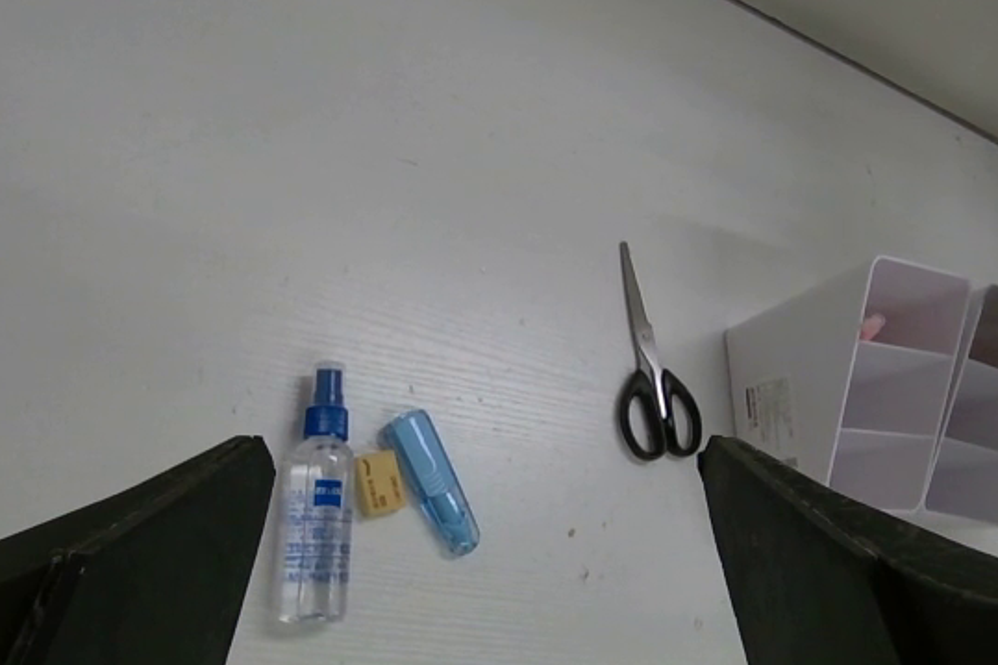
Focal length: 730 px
Would you say the bottle located at <317, 471> is wider than 1 centimetre? yes
Please say which way the bottle located at <317, 471> must be moved horizontally for it to be centred in this photo. right
Along the camera's axes, how far is it from the small tan eraser located at <380, 480> to the bottle located at <317, 471> in each of left/right, up/down and forward/back? 2.6 centimetres to the left; 0.9 centimetres up; 2.9 centimetres back
